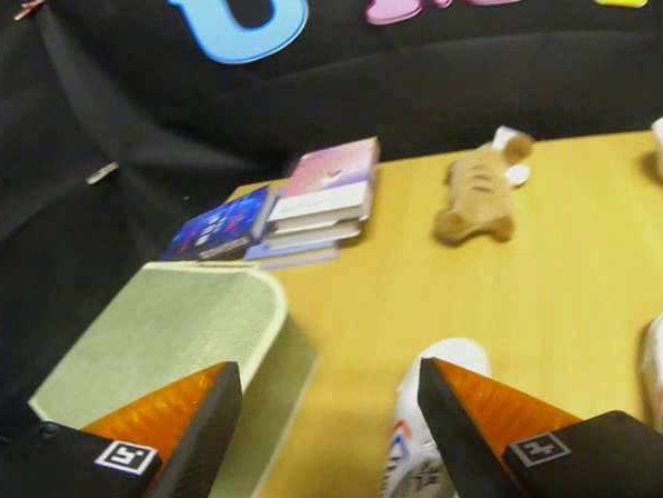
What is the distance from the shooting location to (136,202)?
3.571 ft

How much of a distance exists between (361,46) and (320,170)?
32.9cm

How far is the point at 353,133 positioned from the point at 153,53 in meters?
0.604

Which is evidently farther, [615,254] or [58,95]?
[58,95]

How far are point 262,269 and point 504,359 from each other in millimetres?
426

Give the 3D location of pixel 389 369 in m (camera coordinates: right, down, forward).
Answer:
(0.064, 0.156, 0.387)

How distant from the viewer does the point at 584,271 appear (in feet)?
1.228

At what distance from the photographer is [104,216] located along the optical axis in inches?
39.65

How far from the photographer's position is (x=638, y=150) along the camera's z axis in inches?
19.24

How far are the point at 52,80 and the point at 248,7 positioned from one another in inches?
29.43

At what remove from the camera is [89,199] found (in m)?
0.962

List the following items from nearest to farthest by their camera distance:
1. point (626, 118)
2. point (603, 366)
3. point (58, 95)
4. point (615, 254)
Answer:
point (603, 366) → point (615, 254) → point (626, 118) → point (58, 95)

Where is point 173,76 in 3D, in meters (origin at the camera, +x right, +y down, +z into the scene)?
(-0.425, -0.518, 0.804)

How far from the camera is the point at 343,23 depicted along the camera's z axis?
0.622 metres

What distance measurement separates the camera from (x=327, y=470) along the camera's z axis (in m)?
0.302

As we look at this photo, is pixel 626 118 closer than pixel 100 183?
Yes

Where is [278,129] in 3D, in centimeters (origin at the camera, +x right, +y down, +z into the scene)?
(-13.5, -34.2, 86.3)

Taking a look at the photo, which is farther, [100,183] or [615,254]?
[100,183]

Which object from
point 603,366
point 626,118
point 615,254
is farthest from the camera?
point 626,118

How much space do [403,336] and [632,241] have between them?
34.2cm

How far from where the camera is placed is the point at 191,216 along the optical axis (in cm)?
115.6

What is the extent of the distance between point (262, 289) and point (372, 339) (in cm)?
18.1

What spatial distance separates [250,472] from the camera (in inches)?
11.48
